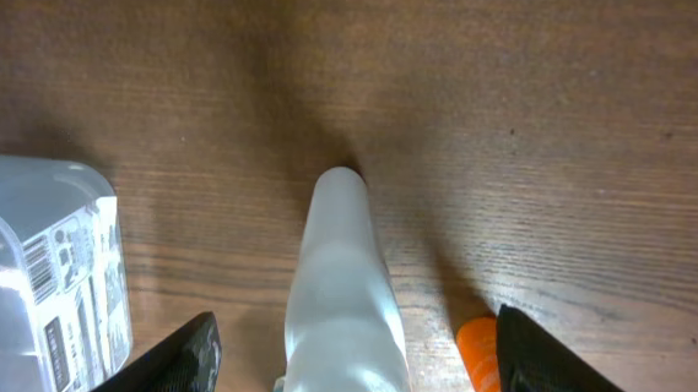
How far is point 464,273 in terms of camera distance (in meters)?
0.206

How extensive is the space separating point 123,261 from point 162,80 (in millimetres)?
93

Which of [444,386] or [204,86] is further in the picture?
[444,386]

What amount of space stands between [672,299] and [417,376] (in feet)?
0.464

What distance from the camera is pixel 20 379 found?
122 millimetres

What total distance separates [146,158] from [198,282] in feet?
0.223

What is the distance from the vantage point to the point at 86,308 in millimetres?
159

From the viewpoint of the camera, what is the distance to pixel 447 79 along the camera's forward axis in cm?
17.6

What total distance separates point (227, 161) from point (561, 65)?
158 millimetres

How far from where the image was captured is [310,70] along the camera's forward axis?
0.174 meters

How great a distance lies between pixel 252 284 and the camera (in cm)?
20.6

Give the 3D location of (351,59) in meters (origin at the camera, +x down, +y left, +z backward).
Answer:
(-0.060, -0.001, -0.173)

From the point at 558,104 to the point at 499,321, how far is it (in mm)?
129

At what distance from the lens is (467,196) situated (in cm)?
19.3

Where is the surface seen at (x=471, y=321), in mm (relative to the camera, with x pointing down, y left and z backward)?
(67, -65, -214)

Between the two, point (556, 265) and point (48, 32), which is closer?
point (48, 32)

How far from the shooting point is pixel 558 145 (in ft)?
0.613

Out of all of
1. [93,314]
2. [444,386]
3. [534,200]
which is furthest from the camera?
[444,386]

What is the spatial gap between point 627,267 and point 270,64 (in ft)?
0.671

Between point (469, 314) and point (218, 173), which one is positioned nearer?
point (218, 173)

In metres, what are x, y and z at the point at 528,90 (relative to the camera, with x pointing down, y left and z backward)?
(-0.048, -0.081, -0.179)

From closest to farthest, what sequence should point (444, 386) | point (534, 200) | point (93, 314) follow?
point (93, 314) → point (534, 200) → point (444, 386)

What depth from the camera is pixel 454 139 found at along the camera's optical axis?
18.5 centimetres
